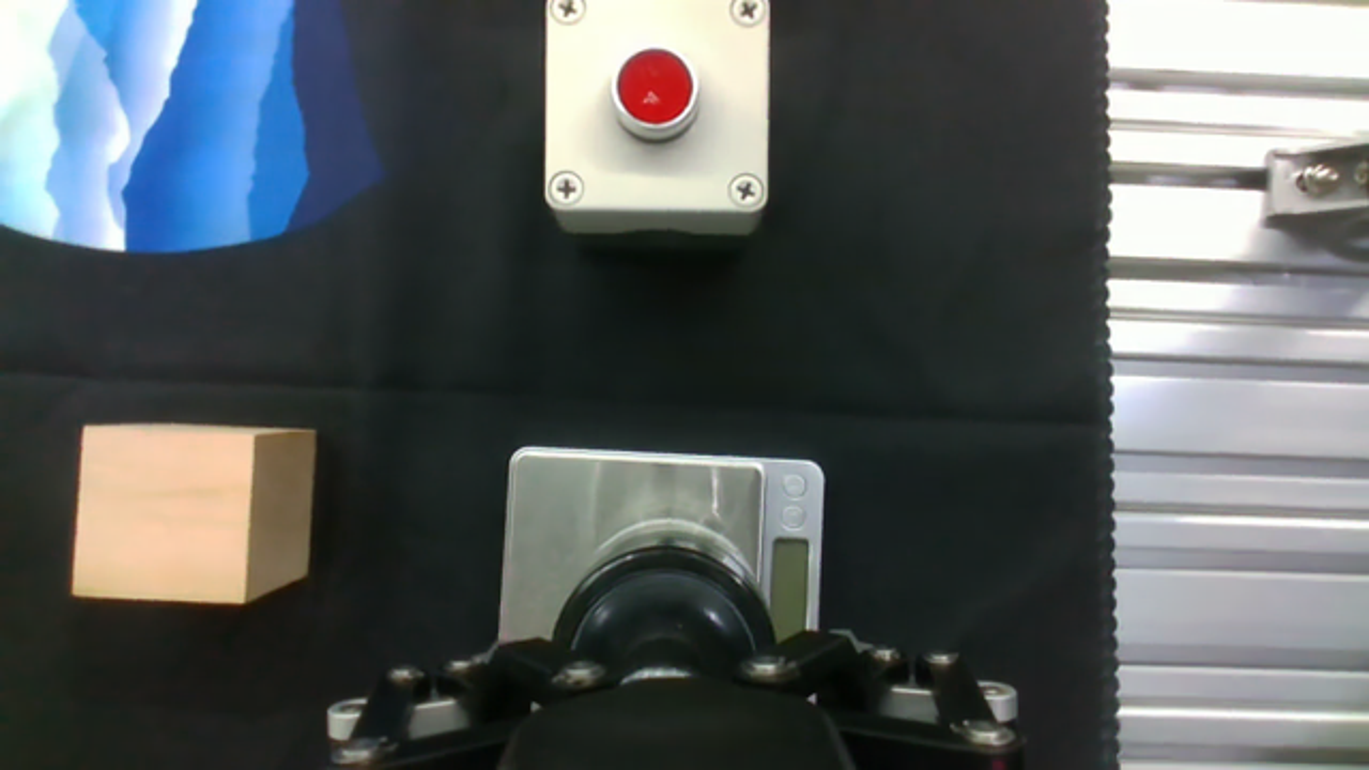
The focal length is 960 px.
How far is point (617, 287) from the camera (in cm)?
40.3
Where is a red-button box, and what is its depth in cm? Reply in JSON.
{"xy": [655, 116], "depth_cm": 30.9}
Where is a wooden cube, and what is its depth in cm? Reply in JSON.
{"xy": [193, 512], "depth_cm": 33.9}
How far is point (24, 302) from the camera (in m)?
0.398
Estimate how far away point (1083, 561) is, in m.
0.401
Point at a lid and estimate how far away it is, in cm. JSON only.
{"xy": [666, 617], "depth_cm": 22.6}
